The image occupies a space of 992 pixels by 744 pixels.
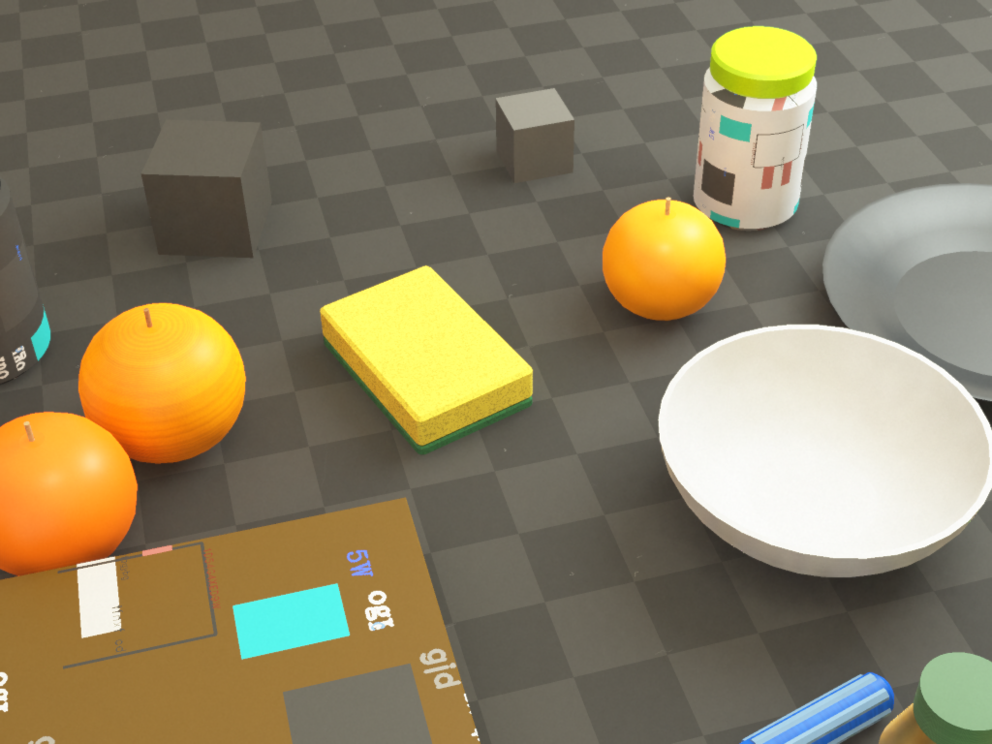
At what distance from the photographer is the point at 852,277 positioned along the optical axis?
807 millimetres

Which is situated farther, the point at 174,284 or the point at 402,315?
the point at 174,284

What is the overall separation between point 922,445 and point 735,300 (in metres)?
0.154

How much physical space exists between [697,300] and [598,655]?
226mm

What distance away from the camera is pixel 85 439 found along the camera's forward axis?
25.45 inches

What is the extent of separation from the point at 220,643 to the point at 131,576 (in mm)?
57

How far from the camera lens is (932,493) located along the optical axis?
27.01 inches

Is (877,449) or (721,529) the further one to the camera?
(877,449)

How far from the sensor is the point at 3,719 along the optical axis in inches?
22.66

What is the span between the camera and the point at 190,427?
0.689m

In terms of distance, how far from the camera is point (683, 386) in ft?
2.308

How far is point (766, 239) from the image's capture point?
860 mm

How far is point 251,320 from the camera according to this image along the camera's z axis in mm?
811

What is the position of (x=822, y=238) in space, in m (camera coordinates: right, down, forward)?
(0.195, -0.079, 0.860)

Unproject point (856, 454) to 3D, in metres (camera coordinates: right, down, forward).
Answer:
(0.180, 0.041, 0.719)

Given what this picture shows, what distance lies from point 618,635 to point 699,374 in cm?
14.4

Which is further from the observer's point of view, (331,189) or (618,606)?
(331,189)
